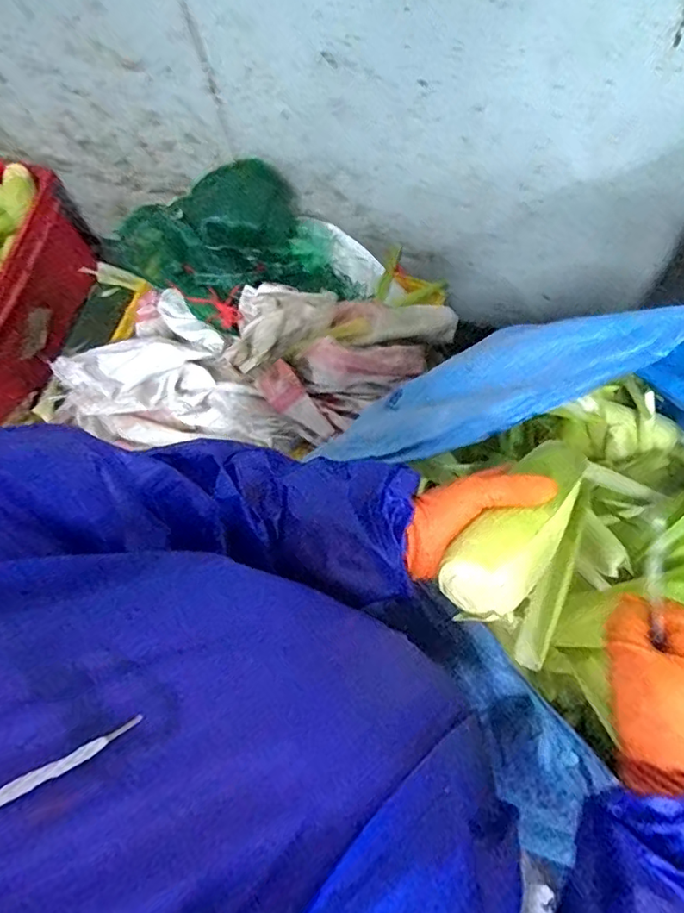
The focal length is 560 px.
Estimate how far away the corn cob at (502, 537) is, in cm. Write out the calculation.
Edges: (581, 456), (458, 609)
Actual size: about 15.6 cm
Size in pixels = sqrt((581 - 458)^2 + (609 - 456)^2) = 196 px
Depth = focal length * actual size / size in pixels = 560 * 15.6 / 196 = 44.6 cm
